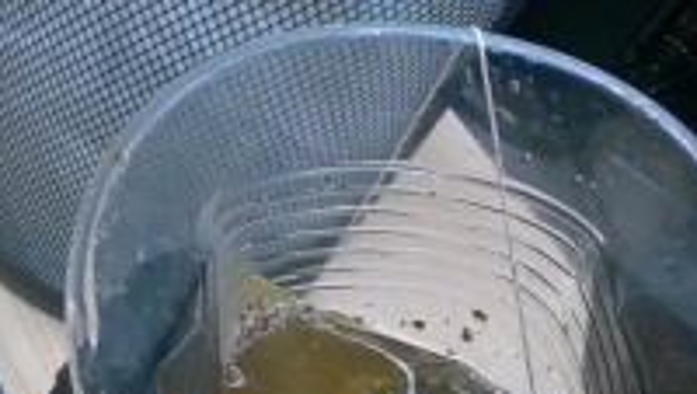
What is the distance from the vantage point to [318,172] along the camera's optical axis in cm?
13.2

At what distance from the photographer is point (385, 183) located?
13.8cm

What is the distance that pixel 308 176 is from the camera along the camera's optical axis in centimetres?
13.2

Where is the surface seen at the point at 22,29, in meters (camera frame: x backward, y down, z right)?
(-0.231, -0.050, -0.099)

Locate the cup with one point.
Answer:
[419, 339]

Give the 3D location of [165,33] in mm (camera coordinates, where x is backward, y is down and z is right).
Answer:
(-213, -45, -51)

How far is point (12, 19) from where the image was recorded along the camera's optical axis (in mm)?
231

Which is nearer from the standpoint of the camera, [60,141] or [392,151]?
[392,151]

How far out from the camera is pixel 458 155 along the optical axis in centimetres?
13.0

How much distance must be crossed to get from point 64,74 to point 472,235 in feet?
0.492

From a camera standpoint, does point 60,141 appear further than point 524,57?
Yes

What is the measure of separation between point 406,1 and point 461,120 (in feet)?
0.307

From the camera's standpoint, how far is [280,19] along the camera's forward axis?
205mm

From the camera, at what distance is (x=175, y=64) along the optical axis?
220 mm

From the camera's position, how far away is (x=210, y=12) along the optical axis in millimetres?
206

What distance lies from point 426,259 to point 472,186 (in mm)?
22

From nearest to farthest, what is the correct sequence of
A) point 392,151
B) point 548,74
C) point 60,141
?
point 548,74 < point 392,151 < point 60,141

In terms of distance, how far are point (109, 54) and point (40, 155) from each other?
59 mm
